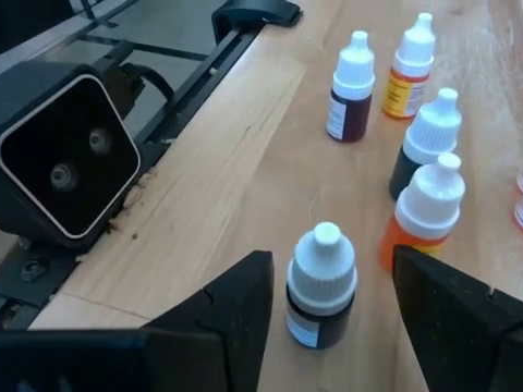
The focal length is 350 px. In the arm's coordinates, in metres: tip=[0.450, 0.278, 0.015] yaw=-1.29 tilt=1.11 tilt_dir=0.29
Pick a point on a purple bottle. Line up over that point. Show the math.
Purple bottle: at (320, 285)
Where the gripper would land: (332, 282)
Gap right in the picture: about -0.005 m
Gap up in the picture: about -0.022 m
Picture right, in the arm's axes = (cos(yaw), sin(yaw)) = (cos(-1.29), sin(-1.29)) = (0.277, -0.961)
Picture up, in the arm's axes = (-sin(yaw), cos(yaw)) = (0.961, 0.277)
Move = gap right * picture right + gap up * picture up = -0.005 * (0.277, -0.961) + (-0.022) * (0.961, 0.277) = (-0.023, -0.001) m
New position = tip + move = (0.450, 0.278) + (-0.023, -0.001) = (0.427, 0.277) m
Distance to move = sqrt((-0.023)^2 + (-0.001)^2) = 0.023 m
Lined up already (within 0.02 m)? 0.023 >= 0.02, so no
